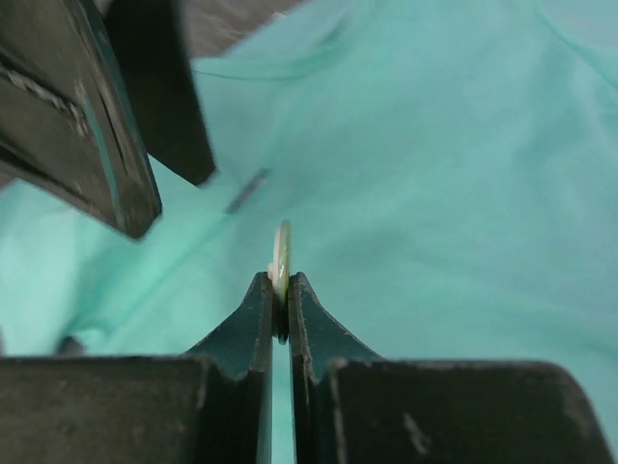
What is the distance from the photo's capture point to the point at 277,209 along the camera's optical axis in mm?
307

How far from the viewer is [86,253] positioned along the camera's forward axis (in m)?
0.27

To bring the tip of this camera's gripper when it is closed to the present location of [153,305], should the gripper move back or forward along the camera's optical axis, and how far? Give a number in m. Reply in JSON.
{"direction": "forward", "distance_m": 0.124}

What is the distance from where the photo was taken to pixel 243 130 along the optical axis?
324mm

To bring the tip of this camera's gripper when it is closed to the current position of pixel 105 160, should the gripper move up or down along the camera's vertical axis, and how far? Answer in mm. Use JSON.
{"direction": "up", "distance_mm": 36}

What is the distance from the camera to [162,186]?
11.98 inches

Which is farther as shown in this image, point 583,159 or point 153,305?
point 583,159

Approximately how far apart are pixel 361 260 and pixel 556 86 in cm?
20.3

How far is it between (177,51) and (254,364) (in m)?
0.15

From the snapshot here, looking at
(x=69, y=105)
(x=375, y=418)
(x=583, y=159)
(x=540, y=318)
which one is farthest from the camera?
(x=583, y=159)

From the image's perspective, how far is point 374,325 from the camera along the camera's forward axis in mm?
278

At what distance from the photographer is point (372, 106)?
0.33 meters

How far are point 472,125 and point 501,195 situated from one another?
0.06m

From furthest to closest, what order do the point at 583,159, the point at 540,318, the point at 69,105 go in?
the point at 583,159, the point at 540,318, the point at 69,105

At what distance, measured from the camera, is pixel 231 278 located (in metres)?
0.29

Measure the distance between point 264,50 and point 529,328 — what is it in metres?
0.29

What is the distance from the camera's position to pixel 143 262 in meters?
0.29

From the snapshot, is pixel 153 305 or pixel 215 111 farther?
pixel 215 111

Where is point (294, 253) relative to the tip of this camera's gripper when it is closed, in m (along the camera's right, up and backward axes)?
(-0.001, 0.002, -0.147)

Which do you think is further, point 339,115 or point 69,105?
point 339,115

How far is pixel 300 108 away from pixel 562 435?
32.2 centimetres

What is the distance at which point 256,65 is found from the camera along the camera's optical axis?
337mm

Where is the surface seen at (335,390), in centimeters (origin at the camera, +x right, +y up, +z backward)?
(0.2, -1.3, -3.4)

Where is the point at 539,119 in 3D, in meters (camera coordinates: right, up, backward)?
(0.171, 0.084, -0.319)

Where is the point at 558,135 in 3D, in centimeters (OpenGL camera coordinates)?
(18.2, 7.0, -31.3)

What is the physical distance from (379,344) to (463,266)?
3.06 inches

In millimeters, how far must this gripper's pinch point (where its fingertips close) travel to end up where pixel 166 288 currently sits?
157
